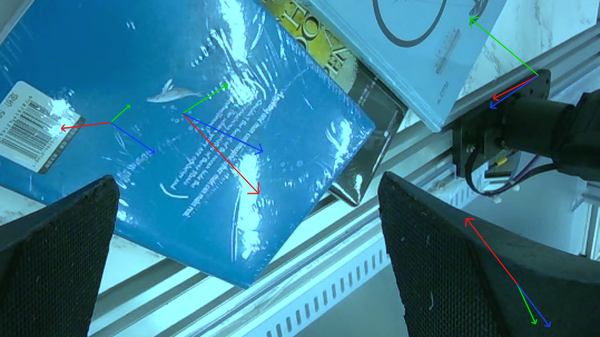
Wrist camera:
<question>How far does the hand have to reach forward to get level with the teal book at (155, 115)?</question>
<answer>6.9 cm</answer>
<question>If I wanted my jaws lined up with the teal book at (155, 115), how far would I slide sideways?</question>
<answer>Left: 4.7 cm</answer>
